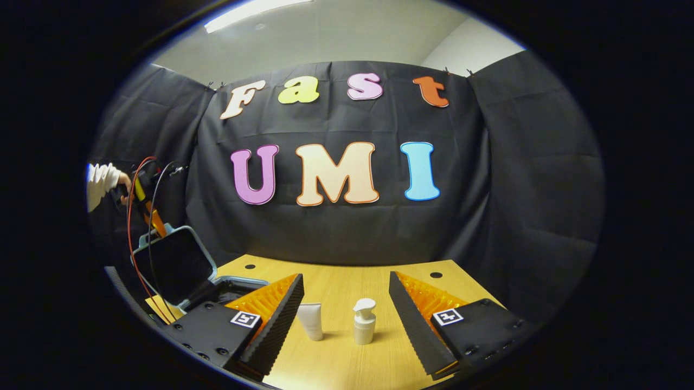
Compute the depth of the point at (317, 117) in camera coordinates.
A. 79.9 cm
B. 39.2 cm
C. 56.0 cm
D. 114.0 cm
A

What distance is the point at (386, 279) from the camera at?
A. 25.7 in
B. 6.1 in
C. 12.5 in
A

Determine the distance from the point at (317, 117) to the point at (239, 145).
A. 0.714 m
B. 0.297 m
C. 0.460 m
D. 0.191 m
C

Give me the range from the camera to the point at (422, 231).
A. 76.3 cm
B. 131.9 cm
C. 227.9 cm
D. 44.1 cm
A

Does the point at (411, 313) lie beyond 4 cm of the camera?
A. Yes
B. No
A

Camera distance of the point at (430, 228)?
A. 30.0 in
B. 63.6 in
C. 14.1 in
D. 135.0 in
A

